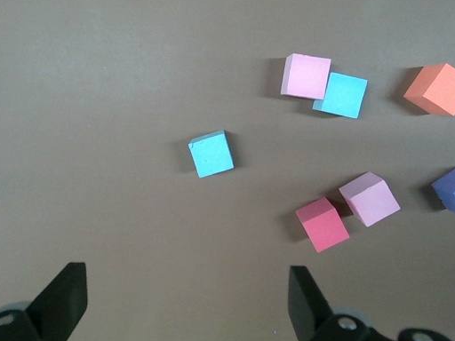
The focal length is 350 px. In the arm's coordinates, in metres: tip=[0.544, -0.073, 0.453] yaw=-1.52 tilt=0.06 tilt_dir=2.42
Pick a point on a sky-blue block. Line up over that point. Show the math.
Sky-blue block: pixel (210, 149)
Going straight down, the gripper lands at: (214, 160)
Gap right in the image ≈ -0.006 m
Gap up in the image ≈ 0.017 m
Image right, in the arm's axes = (cos(yaw), sin(yaw)) = (cos(-1.52), sin(-1.52)) = (0.051, -0.999)
Image up, in the arm's axes = (-sin(yaw), cos(yaw)) = (0.999, 0.051)
Move = gap right · image right + gap up · image up = -0.006 · (0.051, -0.999) + 0.017 · (0.999, 0.051) = (0.017, 0.007) m
Target = tip + move = (0.544, -0.073) + (0.017, 0.007) = (0.561, -0.066) m
Distance to move = √(0.017² + 0.007²) = 0.018 m
Already lined up (within 0.02 m)? 0.018 < 0.02, so yes
